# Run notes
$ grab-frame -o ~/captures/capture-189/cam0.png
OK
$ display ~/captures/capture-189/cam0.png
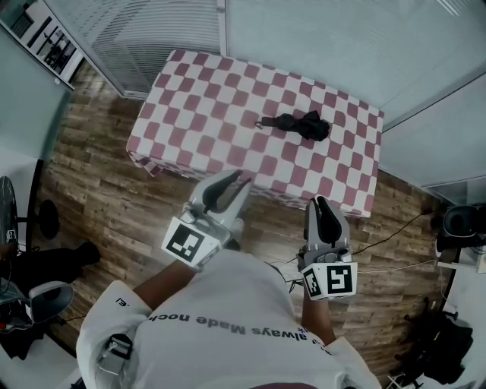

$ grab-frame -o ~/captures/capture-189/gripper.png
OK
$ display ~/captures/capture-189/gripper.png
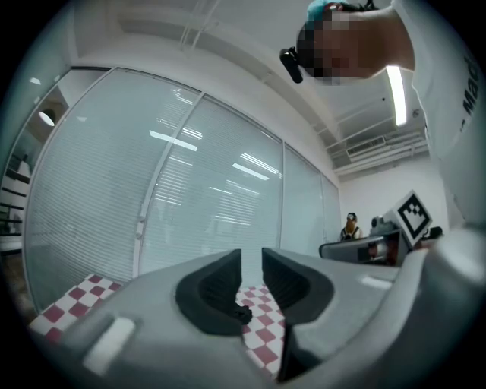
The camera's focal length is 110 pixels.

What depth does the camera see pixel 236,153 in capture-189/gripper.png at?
1041 millimeters.
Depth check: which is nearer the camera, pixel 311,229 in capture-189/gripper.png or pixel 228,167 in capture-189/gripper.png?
Pixel 228,167 in capture-189/gripper.png.
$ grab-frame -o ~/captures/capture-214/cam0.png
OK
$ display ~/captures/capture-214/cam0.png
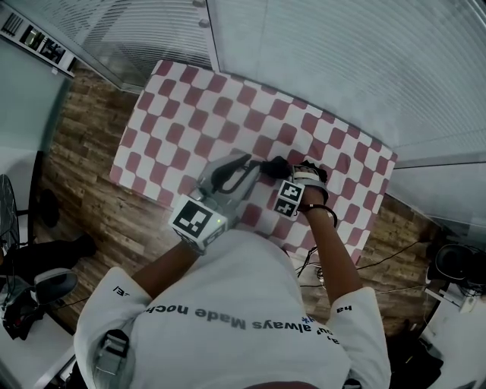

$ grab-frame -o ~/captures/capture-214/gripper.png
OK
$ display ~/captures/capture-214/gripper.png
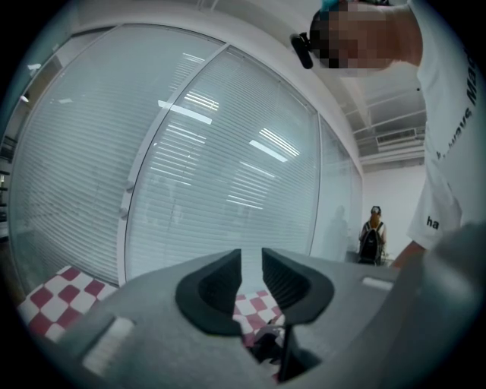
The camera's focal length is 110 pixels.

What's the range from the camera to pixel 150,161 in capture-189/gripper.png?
629 millimeters.
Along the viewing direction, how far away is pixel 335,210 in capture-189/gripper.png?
2261 millimeters.
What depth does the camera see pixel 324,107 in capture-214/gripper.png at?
1223 millimeters.
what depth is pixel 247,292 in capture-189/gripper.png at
743 millimeters.
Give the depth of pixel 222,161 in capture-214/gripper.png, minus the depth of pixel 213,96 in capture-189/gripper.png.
-494 millimeters.
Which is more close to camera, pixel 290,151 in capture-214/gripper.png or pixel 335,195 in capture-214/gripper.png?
Pixel 290,151 in capture-214/gripper.png.
